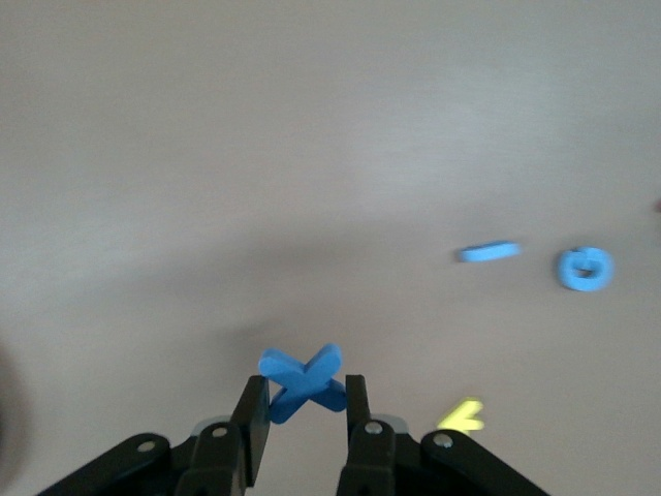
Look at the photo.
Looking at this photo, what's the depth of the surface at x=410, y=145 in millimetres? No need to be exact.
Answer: Around 279 mm.
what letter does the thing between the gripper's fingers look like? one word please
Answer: x
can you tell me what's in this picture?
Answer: a black robot gripper is holding a small piece over a plain greyish surface, with a few other small colourful pieces lying around.
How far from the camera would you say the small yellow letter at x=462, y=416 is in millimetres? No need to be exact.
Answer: Around 299 mm.
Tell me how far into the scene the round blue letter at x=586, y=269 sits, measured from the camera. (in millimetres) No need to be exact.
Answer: Around 278 mm.
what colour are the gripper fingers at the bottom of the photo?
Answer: they're black.
